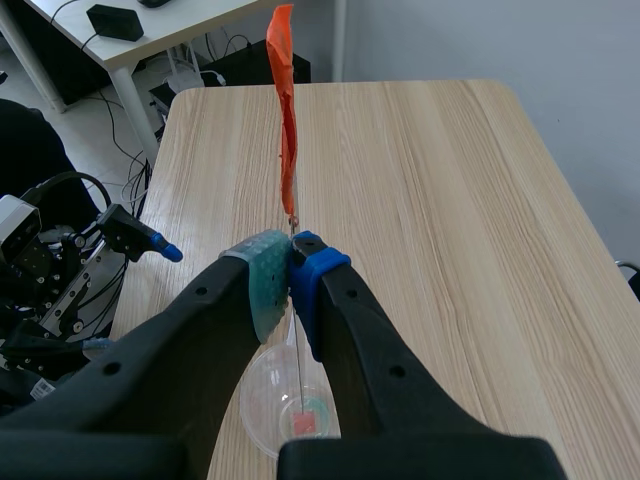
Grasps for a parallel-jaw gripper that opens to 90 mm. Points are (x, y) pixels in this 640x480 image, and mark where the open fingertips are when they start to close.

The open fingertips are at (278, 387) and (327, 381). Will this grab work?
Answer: Yes

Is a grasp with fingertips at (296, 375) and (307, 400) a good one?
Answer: No

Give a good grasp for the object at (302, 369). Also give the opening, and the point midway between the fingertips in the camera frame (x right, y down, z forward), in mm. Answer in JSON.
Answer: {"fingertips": [[288, 389], [315, 386]], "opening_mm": 27, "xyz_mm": [-24, 149, 388]}

